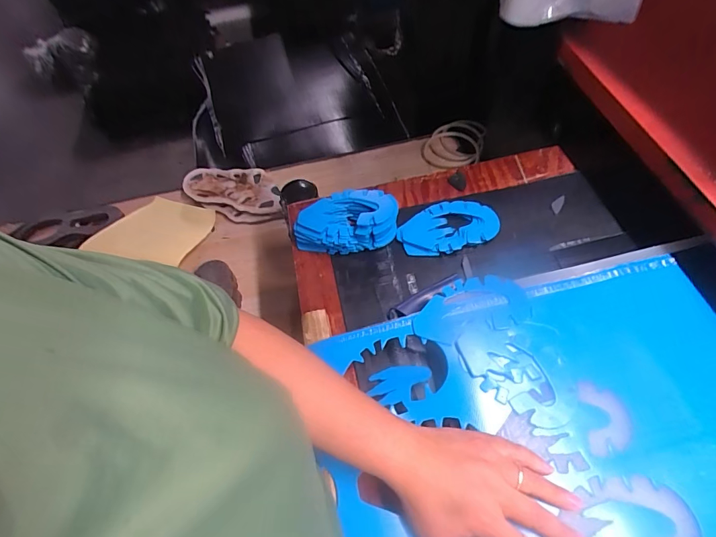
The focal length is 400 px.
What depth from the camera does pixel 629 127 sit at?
48.8cm

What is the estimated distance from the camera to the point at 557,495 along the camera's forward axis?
0.330 m

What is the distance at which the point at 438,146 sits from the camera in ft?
3.347

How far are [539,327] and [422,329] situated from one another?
0.402 ft

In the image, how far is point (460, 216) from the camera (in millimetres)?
550

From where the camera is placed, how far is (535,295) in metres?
0.440

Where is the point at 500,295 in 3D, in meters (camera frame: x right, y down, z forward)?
(0.160, 0.030, 0.444)

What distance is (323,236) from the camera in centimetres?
52.6

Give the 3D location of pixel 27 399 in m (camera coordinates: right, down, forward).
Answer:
(-0.143, 0.056, 0.172)

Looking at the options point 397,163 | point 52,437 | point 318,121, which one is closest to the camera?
point 52,437

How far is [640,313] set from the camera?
16.73 inches

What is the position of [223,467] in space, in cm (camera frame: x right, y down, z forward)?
(-7.2, 10.6, 21.2)

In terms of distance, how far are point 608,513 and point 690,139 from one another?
15.05 inches

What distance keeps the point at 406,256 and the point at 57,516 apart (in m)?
0.431

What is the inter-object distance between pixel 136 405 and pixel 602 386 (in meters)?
0.399

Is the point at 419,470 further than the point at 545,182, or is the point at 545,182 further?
the point at 545,182

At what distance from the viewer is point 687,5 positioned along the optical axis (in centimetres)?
43.2

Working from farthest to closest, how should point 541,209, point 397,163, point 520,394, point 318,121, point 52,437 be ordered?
1. point 318,121
2. point 397,163
3. point 541,209
4. point 520,394
5. point 52,437

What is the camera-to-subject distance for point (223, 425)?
0.235 m

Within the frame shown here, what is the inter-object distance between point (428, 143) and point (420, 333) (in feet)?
2.354

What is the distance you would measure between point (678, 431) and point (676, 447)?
0.049 feet

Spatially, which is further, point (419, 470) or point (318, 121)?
point (318, 121)
